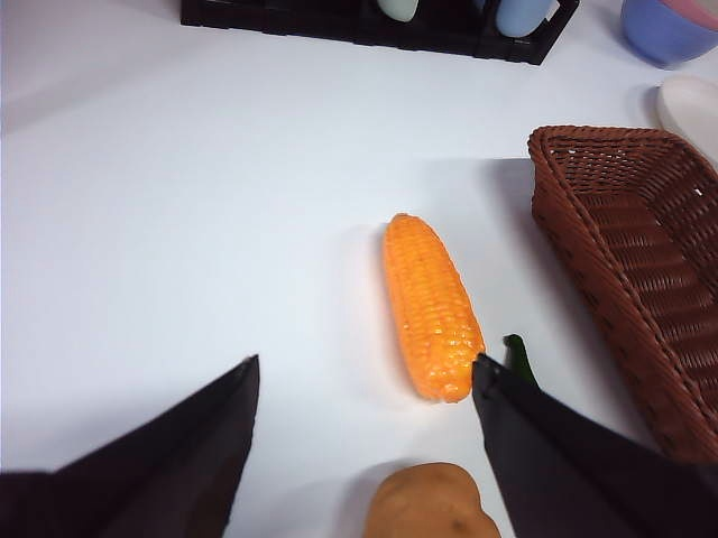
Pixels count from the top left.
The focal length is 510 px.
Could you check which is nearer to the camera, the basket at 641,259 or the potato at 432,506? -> The potato.
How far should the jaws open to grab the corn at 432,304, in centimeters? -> 5.1 centimeters.
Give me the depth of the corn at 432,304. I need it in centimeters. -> 30.5 centimeters.
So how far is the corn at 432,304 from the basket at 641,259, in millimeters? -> 230 millimeters.
